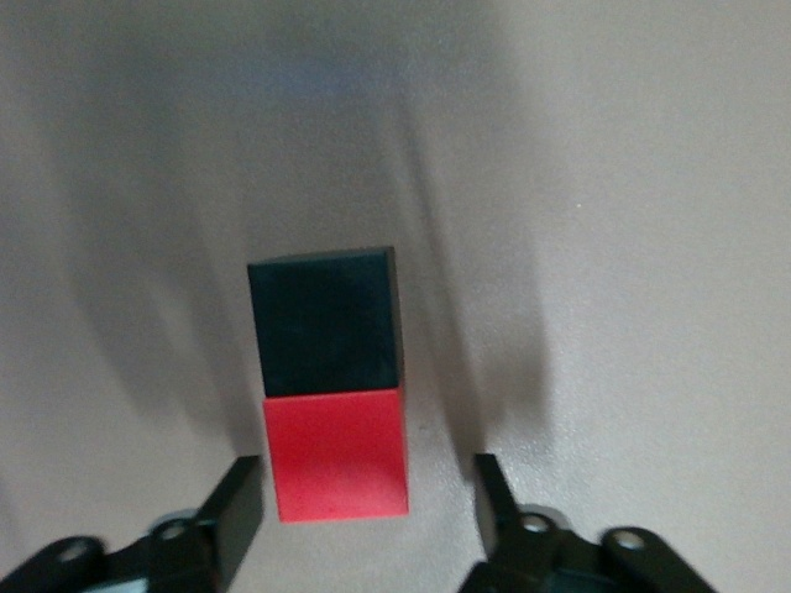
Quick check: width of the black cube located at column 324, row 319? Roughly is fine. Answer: Approximately 3 cm.
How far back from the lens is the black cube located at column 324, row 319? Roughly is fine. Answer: 12 cm from the camera.
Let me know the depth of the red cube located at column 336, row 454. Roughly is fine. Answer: Approximately 12 cm.
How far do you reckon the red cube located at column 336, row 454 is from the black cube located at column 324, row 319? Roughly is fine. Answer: Looks like 3 cm.
